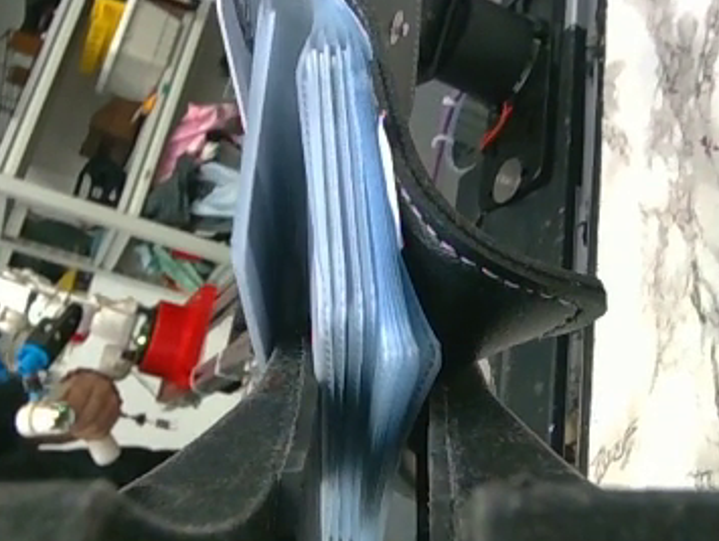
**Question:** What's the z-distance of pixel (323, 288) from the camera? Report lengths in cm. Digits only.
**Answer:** 10.7

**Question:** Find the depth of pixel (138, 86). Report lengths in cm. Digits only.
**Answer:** 237.4

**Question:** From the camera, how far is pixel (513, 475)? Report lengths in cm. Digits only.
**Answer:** 8.0

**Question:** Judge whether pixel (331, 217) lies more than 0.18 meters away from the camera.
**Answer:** no

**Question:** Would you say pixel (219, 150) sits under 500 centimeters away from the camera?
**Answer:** yes

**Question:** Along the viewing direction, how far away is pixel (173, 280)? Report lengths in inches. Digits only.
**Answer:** 92.4

